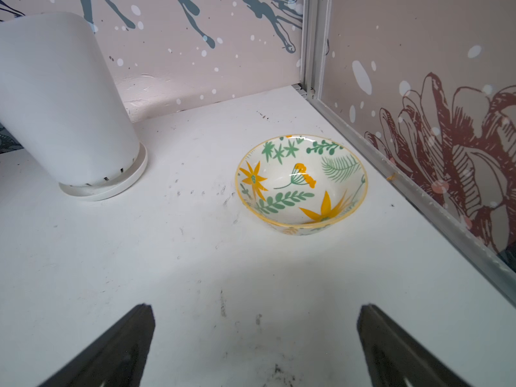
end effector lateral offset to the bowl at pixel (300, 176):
Right by 5.5 cm
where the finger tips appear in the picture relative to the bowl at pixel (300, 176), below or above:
Below
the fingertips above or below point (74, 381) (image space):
Above
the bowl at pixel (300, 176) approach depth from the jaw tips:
17.8 cm
